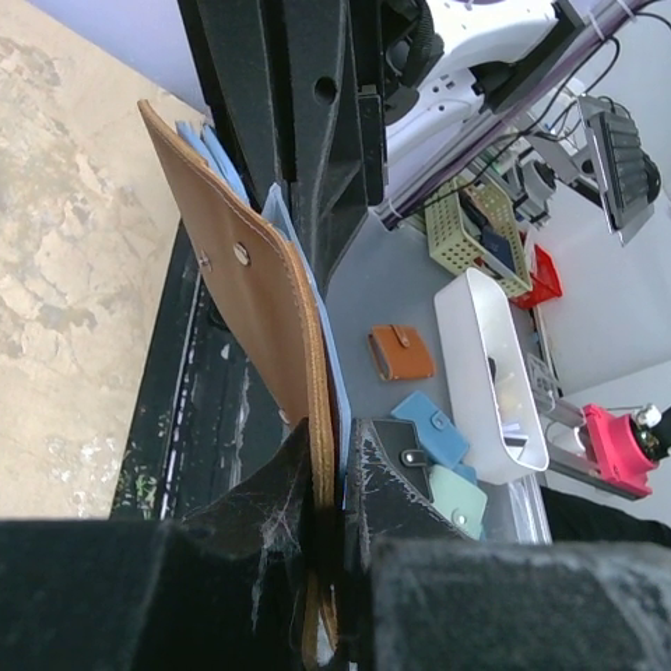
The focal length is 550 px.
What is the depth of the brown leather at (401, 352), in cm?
80.0
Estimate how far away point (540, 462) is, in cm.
75.5
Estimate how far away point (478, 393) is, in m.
0.76
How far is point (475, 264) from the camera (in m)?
0.97
